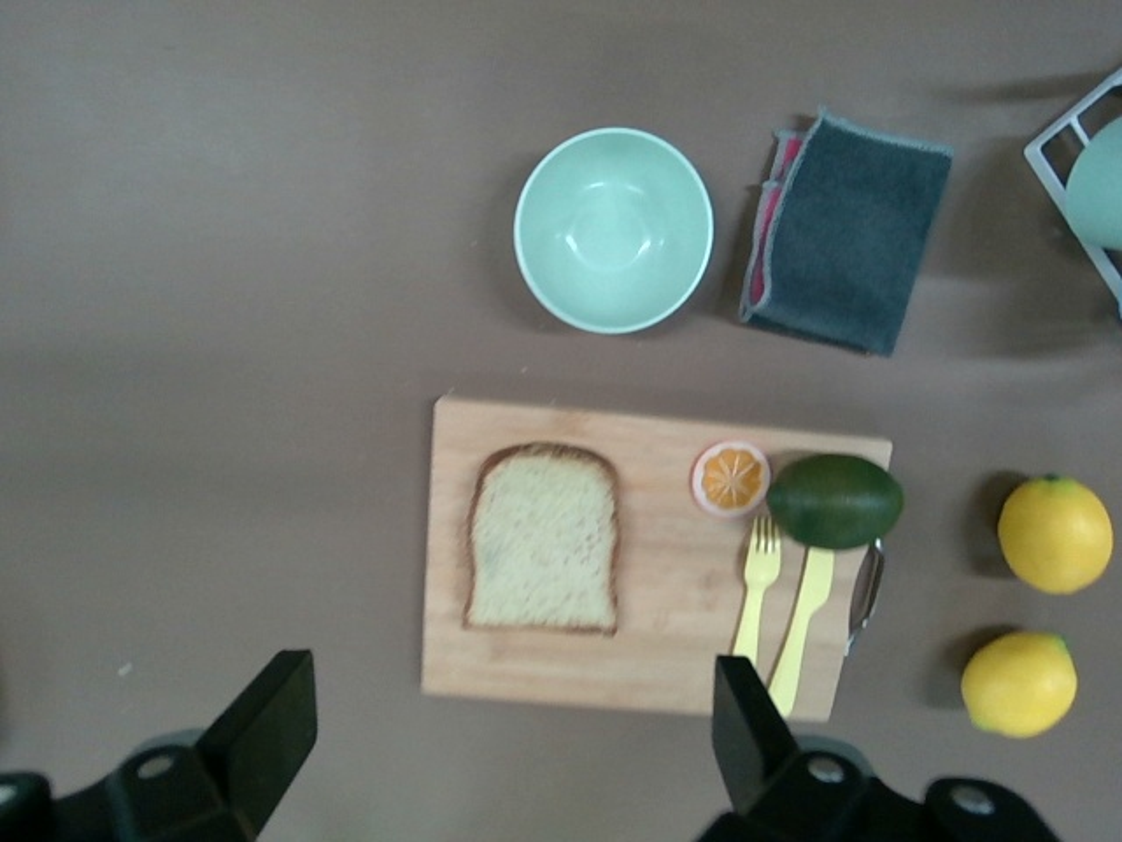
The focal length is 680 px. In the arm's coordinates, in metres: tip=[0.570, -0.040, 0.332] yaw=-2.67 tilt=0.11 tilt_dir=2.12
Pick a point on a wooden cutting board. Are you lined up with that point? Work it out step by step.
Wooden cutting board: at (679, 579)
Spot straight below the gripper: (541, 401)
Gap right in the image ≈ 0.101 m
Gap up in the image ≈ -0.138 m
Image right, in the arm's axes = (cos(yaw), sin(yaw)) = (cos(-2.67), sin(-2.67)) = (-0.891, -0.454)
Image up, in the arm's axes = (-sin(yaw), cos(yaw)) = (0.454, -0.891)
Move = gap right · image right + gap up · image up = 0.101 · (-0.891, -0.454) + (-0.138) · (0.454, -0.891) = (-0.153, 0.077) m
Target = tip + move = (0.570, -0.040) + (-0.153, 0.077) = (0.417, 0.037) m
Distance to move = √((-0.153)² + 0.077²) = 0.171 m
Lined up (within 0.02 m)? 0.171 ≥ 0.02, so no
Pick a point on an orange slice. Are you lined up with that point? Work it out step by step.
Orange slice: at (730, 478)
Spot straight below the gripper: (541, 401)
Gap right in the image ≈ 0.135 m
Gap up in the image ≈ -0.055 m
Image right, in the arm's axes = (cos(yaw), sin(yaw)) = (cos(-2.67), sin(-2.67)) = (-0.891, -0.454)
Image up, in the arm's axes = (-sin(yaw), cos(yaw)) = (0.454, -0.891)
Move = gap right · image right + gap up · image up = 0.135 · (-0.891, -0.454) + (-0.055) · (0.454, -0.891) = (-0.145, -0.012) m
Target = tip + move = (0.570, -0.040) + (-0.145, -0.012) = (0.425, -0.052) m
Distance to move = √((-0.145)² + (-0.012)²) = 0.145 m
Lined up (within 0.02 m)? 0.145 ≥ 0.02, so no
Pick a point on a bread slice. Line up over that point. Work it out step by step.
Bread slice: at (544, 521)
Spot straight below the gripper: (541, 401)
Gap right in the image ≈ 0.000 m
Gap up in the image ≈ -0.088 m
Image right, in the arm's axes = (cos(yaw), sin(yaw)) = (cos(-2.67), sin(-2.67)) = (-0.891, -0.454)
Image up, in the arm's axes = (-sin(yaw), cos(yaw)) = (0.454, -0.891)
Move = gap right · image right + gap up · image up = 0.000 · (-0.891, -0.454) + (-0.088) · (0.454, -0.891) = (-0.040, 0.078) m
Target = tip + move = (0.570, -0.040) + (-0.040, 0.078) = (0.530, 0.038) m
Distance to move = √((-0.040)² + 0.078²) = 0.088 m
Lined up before moving (within 0.02 m)? 0.088 ≥ 0.02, so no
